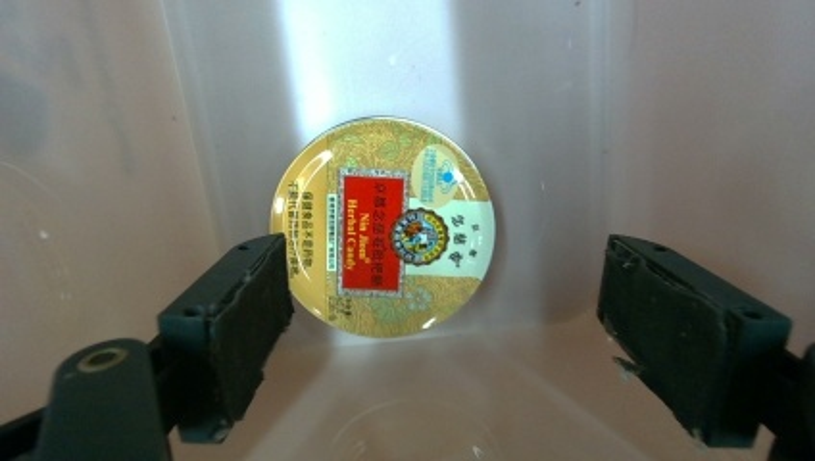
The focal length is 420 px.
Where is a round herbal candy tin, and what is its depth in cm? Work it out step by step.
Location: (383, 216)
Opposite edges: (350, 122), (420, 331)
Span in the image = √((420 - 350)² + (331 - 122)²) = 220 px
Physical span ≈ 6.8 cm
Distance from the camera = focal length · physical span / span in the image = 420 · 6.8 / 220 = 13.0 cm
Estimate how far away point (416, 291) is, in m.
0.131
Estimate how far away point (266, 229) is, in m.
0.153
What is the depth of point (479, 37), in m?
0.139
